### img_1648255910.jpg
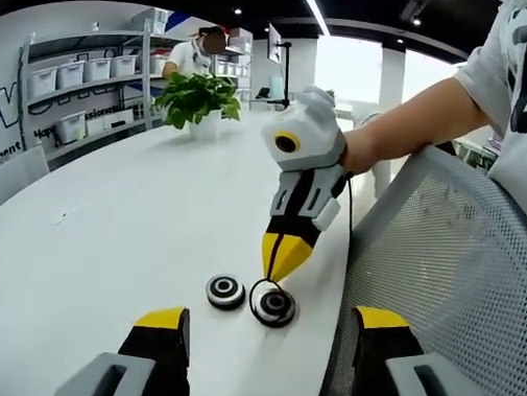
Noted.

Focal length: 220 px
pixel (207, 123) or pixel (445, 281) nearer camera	Pixel (445, 281).
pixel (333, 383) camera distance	148 millimetres.
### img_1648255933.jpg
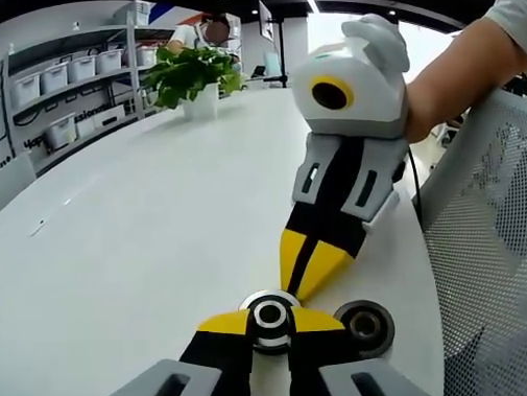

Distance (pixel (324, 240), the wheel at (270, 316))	59 millimetres.
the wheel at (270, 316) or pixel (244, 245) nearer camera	The wheel at (270, 316).
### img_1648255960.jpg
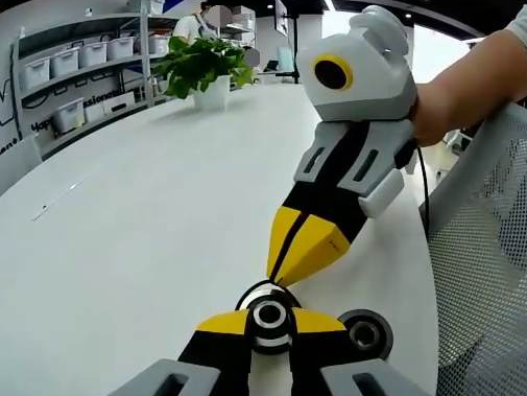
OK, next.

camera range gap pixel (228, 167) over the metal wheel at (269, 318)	211 millimetres.
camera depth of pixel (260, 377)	101 millimetres.
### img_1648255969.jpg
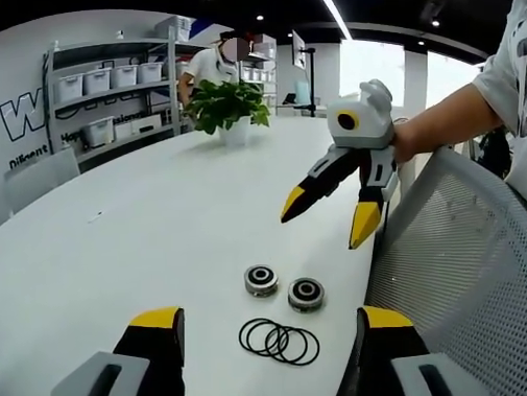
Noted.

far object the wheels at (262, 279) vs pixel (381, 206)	The wheels at (262, 279).
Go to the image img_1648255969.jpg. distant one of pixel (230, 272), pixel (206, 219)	Pixel (206, 219).
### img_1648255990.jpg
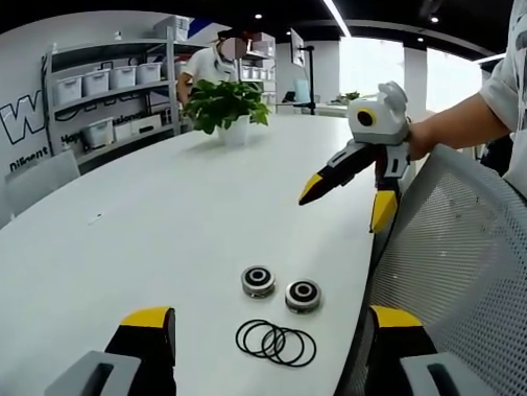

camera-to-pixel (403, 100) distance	222 millimetres.
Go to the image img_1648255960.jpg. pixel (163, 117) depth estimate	763 millimetres.
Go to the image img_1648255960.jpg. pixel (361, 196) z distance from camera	114 millimetres.
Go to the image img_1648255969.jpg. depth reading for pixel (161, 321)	84 millimetres.
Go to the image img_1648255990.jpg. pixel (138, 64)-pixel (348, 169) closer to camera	Pixel (348, 169).
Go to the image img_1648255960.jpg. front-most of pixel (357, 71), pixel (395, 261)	Pixel (357, 71).
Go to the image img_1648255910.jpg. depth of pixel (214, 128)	882 millimetres.
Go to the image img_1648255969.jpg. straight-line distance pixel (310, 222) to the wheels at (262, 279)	169 millimetres.
